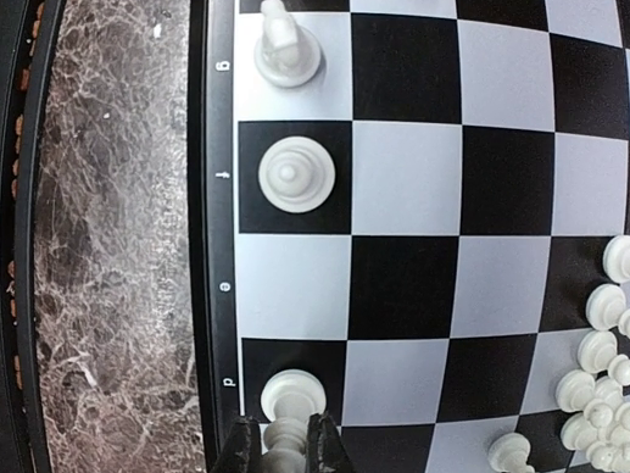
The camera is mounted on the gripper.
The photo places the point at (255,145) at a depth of 0.112 metres.
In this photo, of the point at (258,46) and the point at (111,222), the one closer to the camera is the point at (258,46).
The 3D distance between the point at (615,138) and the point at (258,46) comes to 0.116 metres.
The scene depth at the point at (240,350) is 0.122 metres.
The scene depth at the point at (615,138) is 0.110 metres.
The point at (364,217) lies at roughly 0.115 metres from the camera.
